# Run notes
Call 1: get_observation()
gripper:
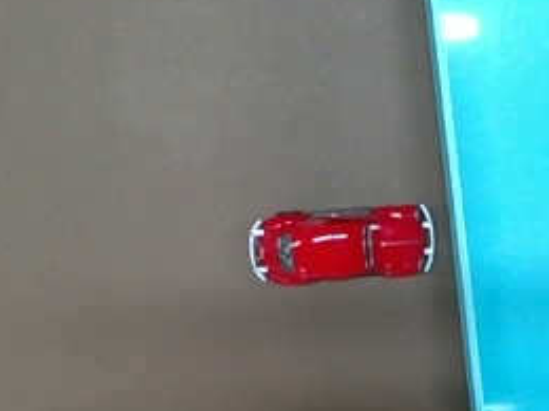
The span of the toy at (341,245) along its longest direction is 0.116 meters.
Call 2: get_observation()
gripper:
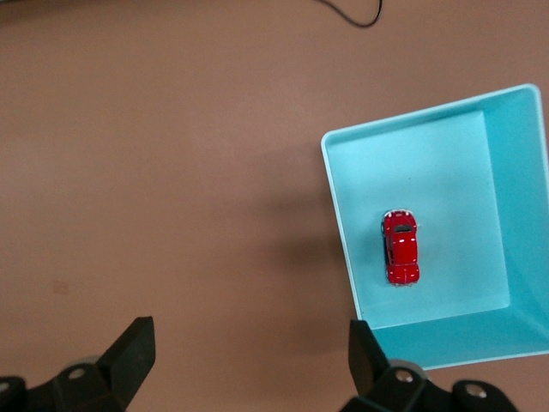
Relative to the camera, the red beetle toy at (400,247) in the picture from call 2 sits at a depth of 0.459 meters.
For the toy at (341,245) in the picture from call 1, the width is 0.042 meters.
